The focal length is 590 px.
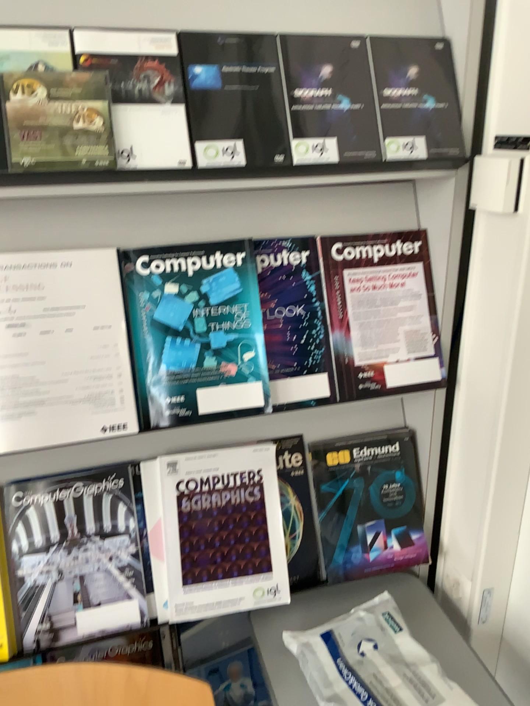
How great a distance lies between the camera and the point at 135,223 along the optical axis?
0.91 metres

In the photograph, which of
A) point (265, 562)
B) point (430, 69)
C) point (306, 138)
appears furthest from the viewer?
point (265, 562)

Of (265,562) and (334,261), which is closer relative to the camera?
(334,261)

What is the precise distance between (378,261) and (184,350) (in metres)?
0.36

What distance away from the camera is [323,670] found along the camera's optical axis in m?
0.92

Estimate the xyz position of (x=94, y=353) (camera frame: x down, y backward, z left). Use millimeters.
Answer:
(11, -854, 247)

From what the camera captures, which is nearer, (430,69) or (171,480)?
(430,69)

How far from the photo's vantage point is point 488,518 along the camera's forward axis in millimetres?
1011

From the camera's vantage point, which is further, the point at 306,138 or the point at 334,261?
the point at 334,261

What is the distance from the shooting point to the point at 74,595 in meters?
0.98

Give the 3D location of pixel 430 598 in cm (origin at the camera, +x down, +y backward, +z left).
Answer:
(49, -113, -32)

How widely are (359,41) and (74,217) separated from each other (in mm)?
495

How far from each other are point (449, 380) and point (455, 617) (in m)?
0.45

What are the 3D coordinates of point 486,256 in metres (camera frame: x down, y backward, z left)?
(-0.14, -0.93, -0.35)

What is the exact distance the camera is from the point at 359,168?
869 millimetres

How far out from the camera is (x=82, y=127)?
2.40 ft

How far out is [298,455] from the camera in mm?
1106

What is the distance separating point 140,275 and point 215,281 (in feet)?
0.37

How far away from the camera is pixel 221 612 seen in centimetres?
103

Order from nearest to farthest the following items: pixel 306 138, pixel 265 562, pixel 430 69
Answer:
pixel 306 138
pixel 430 69
pixel 265 562

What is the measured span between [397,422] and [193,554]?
46 cm

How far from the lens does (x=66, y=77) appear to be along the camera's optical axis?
0.74 meters

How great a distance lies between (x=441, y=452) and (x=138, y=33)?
92cm
